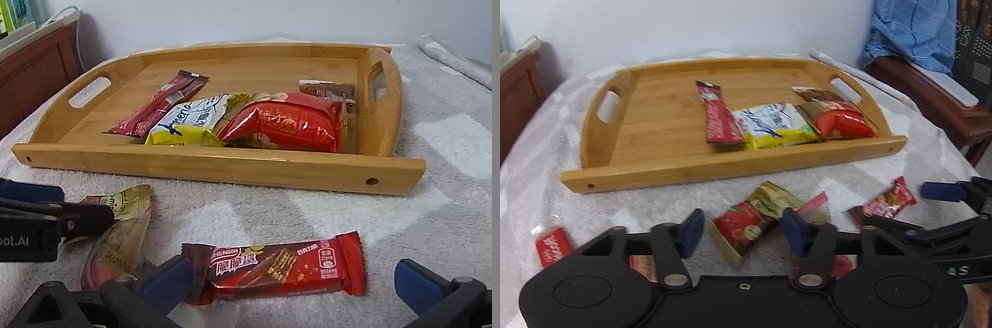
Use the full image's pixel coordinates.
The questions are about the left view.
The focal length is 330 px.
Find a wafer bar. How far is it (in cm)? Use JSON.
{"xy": [281, 267], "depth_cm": 15.6}
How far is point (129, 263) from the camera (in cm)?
14.7
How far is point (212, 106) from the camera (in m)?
0.25
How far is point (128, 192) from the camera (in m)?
0.21
